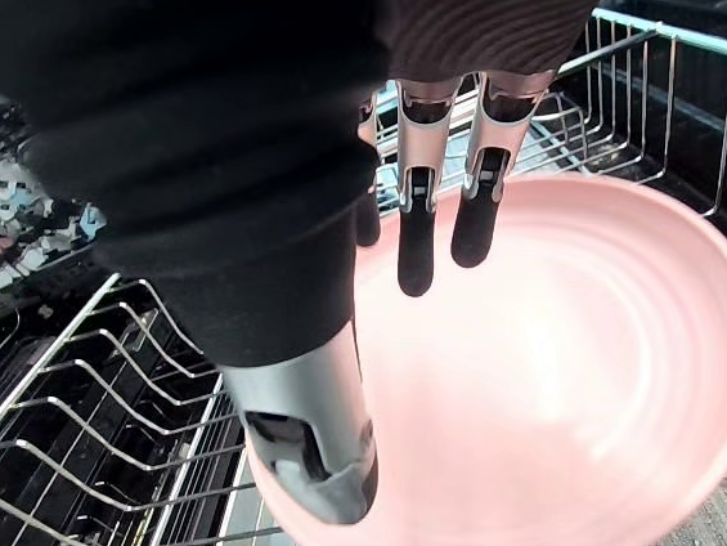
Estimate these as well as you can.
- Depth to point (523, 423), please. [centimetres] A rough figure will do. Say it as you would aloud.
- seventeen centimetres
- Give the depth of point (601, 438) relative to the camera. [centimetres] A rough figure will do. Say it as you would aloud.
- sixteen centimetres
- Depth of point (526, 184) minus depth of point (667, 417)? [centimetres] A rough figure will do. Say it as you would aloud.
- six centimetres
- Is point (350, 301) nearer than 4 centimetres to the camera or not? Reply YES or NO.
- NO
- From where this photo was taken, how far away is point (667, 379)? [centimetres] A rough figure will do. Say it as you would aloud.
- sixteen centimetres
